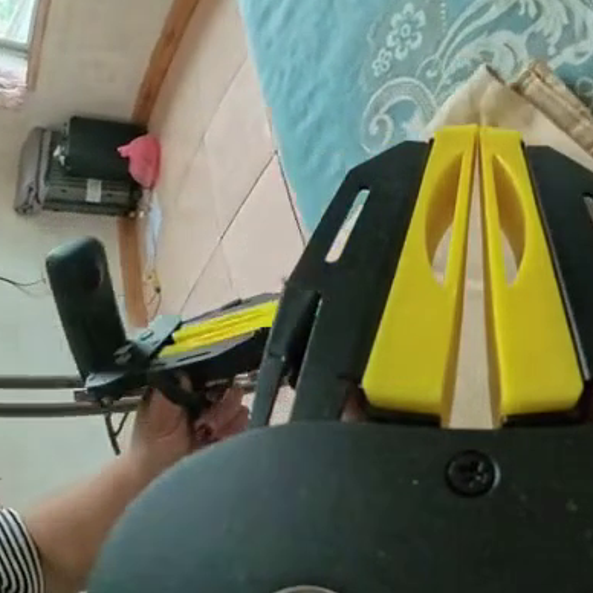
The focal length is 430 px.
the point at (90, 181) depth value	3.84 m
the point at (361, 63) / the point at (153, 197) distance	3.62 m
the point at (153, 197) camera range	3.67 m
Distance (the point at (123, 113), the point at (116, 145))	0.29 m
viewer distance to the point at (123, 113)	3.68 m
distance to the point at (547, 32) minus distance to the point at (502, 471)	0.14 m
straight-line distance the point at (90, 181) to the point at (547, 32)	4.26 m
